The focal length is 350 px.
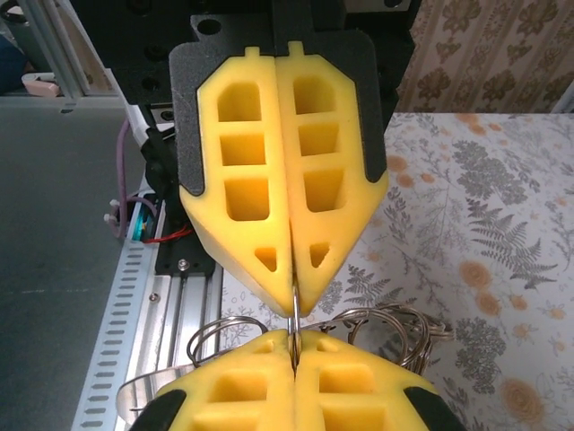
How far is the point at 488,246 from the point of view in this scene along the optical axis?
47.8 cm

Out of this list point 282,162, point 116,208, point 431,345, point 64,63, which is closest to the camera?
point 282,162

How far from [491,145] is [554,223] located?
0.18 m

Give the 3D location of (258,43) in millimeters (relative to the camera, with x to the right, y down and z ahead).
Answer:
(-8, -44, 89)

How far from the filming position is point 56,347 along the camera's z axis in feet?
1.20

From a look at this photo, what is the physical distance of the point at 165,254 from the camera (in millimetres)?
438

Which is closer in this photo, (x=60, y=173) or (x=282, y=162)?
(x=282, y=162)

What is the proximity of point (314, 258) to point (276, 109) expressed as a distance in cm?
3.7

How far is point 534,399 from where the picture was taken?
14.02 inches

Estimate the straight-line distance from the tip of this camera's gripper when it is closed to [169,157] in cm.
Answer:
31.2

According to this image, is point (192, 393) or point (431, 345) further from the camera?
point (431, 345)

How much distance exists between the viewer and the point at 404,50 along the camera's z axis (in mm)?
121

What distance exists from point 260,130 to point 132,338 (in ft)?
1.21

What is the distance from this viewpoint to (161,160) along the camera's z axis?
1.185ft

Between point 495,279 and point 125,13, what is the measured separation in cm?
48.7

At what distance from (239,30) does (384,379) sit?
8.8cm

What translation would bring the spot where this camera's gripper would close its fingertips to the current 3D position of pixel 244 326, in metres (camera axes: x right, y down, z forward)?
(-0.052, 0.088, 0.297)

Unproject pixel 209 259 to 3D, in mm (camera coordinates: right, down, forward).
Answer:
(-100, 55, 437)

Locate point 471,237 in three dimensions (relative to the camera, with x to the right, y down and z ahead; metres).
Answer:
(0.254, 0.031, 0.487)

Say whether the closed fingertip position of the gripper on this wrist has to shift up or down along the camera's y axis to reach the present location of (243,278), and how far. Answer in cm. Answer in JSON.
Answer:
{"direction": "up", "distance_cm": 1.9}

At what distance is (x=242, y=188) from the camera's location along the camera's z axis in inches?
3.36

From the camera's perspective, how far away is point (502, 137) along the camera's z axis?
0.64 m

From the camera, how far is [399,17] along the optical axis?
4.53 inches

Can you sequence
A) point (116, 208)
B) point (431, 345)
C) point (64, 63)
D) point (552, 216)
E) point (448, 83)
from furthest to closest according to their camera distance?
point (448, 83), point (64, 63), point (552, 216), point (116, 208), point (431, 345)

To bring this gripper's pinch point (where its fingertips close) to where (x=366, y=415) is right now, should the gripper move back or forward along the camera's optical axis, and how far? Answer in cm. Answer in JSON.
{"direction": "back", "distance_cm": 3.5}

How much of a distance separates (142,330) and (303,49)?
0.38 m

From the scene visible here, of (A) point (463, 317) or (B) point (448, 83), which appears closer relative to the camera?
(A) point (463, 317)
